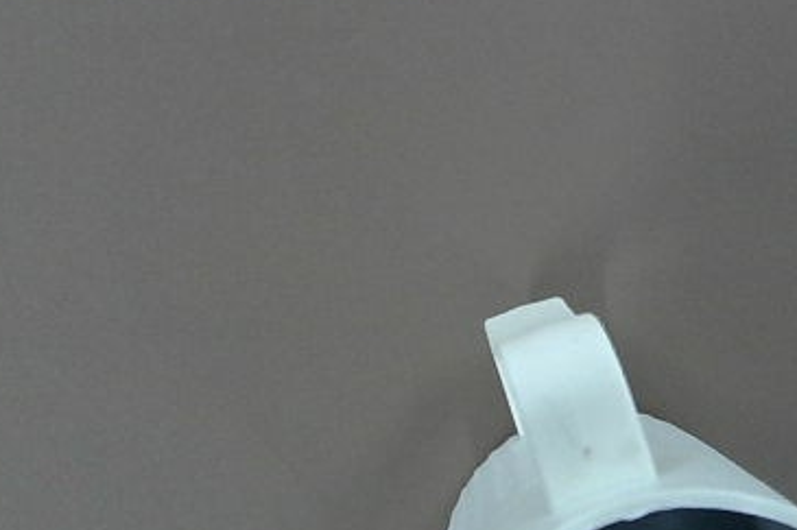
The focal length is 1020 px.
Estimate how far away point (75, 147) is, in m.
0.245
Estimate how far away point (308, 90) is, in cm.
24.5
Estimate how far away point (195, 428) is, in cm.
24.6
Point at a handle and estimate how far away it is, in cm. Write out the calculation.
Pixel: (555, 358)
Endpoints: (516, 418), (625, 381)
Apparent size = sqrt((625 - 516)^2 + (418 - 381)^2) = 115 px
Actual size ≈ 1.9 cm
Depth = focal length * actual size / apparent size = 1020 * 1.9 / 115 = 16.9 cm
